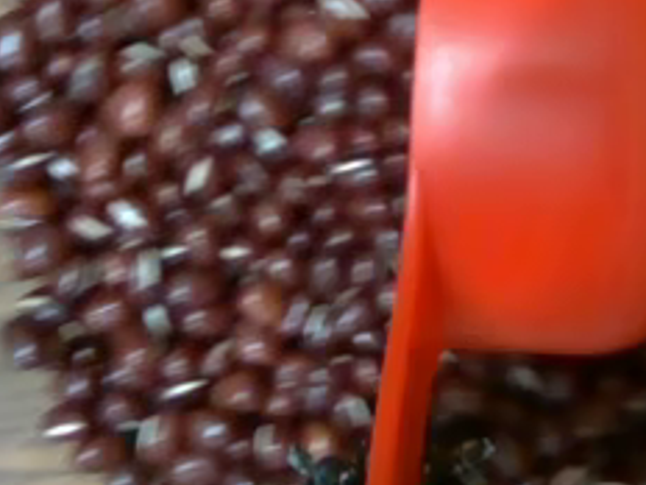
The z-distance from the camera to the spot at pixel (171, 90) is 14.6 cm.
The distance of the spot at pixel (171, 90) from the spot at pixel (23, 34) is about 2.9 cm.
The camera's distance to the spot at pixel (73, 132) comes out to 15.3 cm.
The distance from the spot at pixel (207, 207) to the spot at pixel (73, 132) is 2.7 cm.
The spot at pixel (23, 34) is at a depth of 15.5 cm.
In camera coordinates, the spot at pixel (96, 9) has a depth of 14.9 cm.
